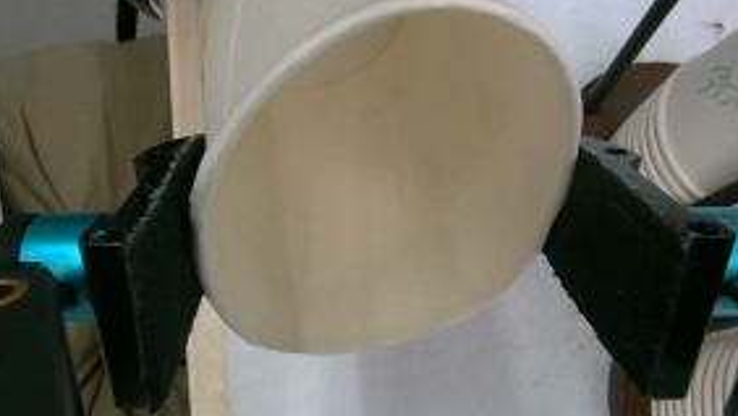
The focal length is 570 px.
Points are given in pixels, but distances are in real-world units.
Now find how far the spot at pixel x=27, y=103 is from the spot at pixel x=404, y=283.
34.4 centimeters.
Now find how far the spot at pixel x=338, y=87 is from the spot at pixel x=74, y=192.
26.8 centimeters.
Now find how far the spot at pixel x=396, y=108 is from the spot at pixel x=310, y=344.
5.9 centimeters.
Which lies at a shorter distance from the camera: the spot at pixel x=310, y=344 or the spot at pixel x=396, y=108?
The spot at pixel x=310, y=344.
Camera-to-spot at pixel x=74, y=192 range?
34.7 centimeters.
